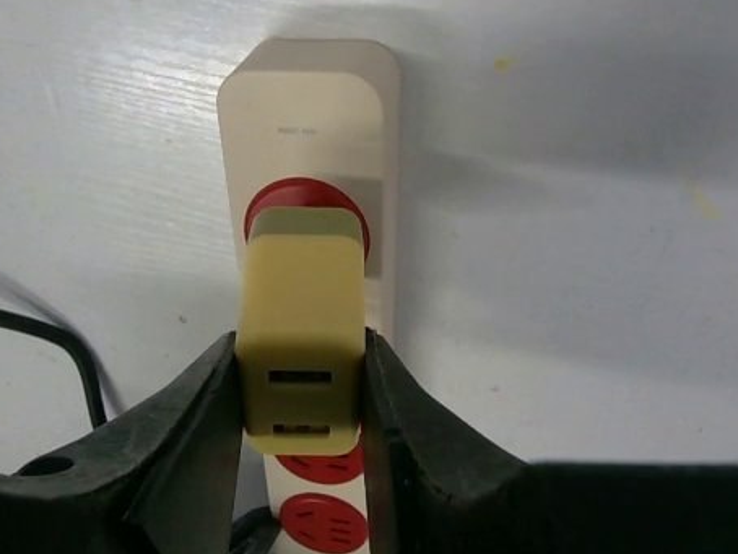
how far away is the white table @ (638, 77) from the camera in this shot 17.5 cm
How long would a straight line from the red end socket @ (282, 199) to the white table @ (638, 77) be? 10.1 cm
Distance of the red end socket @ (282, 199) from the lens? 17.0 cm
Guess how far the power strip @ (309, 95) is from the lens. 16.2 cm
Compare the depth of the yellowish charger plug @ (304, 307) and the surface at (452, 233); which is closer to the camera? the yellowish charger plug @ (304, 307)
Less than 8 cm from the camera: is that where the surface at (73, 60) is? no
